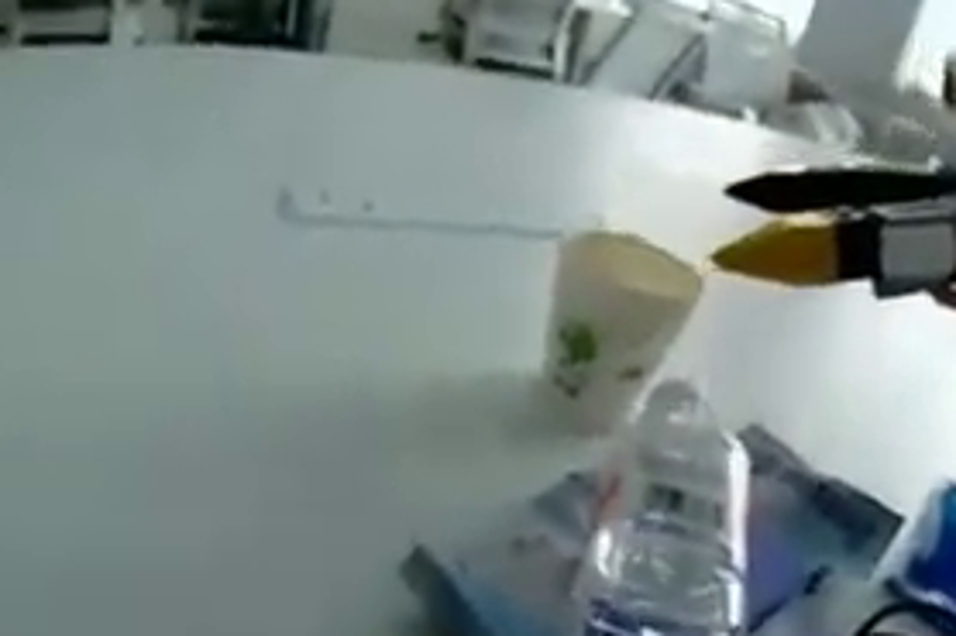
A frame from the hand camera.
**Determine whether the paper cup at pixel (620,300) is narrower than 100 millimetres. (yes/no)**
Yes

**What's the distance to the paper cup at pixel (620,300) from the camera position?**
Somewhere near 33 centimetres.

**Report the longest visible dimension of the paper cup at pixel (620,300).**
I'd guess 10 centimetres.

